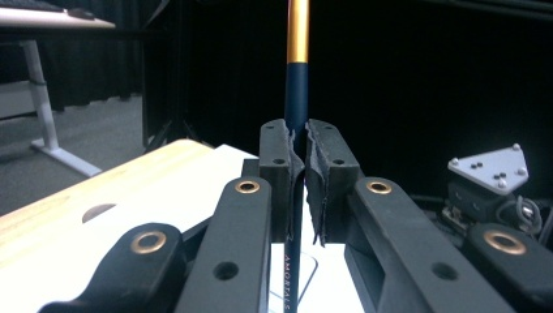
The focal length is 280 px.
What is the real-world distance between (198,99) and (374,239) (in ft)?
4.401

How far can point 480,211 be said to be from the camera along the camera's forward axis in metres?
0.256

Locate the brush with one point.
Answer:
(296, 91)

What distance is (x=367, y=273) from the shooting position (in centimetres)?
7.3

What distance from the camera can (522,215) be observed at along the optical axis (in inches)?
9.36

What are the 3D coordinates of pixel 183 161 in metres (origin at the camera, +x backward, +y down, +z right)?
(-0.515, 0.008, -0.170)

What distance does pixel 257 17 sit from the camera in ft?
3.415

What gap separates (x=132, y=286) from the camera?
0.047 metres

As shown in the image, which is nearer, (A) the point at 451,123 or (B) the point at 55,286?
(B) the point at 55,286

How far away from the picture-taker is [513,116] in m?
0.664

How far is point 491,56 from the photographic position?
658 mm

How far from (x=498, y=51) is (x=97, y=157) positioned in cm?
179.9

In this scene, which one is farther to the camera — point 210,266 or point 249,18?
point 249,18

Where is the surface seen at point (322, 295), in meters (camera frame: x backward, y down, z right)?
(-0.300, 0.147, 0.049)

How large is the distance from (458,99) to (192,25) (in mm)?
1024

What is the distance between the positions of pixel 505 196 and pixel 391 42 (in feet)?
2.048

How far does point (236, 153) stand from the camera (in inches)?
21.52
